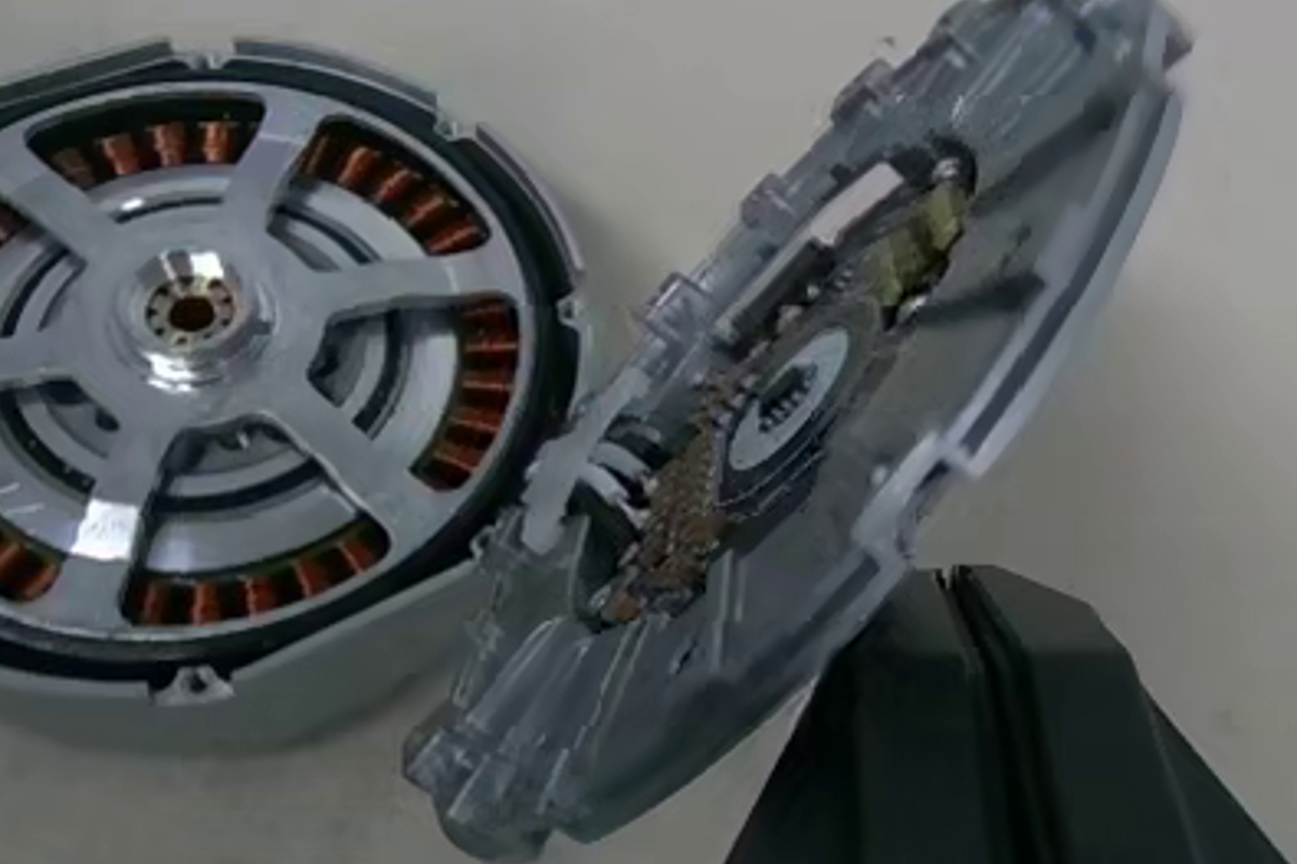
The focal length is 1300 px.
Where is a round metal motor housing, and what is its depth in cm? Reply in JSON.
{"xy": [172, 363], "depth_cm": 15.3}
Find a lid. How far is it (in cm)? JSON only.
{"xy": [1003, 152], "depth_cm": 10.5}
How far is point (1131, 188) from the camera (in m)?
0.080
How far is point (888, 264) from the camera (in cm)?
12.2
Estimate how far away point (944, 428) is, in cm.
7.4
